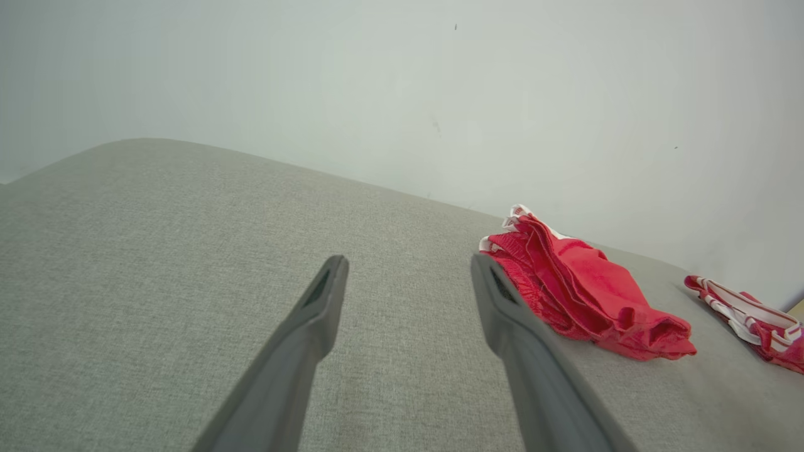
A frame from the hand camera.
### The red garment at (x=579, y=290), length end to end, in centimeters?
around 16.8 cm

### How far away does the red garment at (x=579, y=290) sit from the point where this was shot, in centimeters?
around 25.1 cm

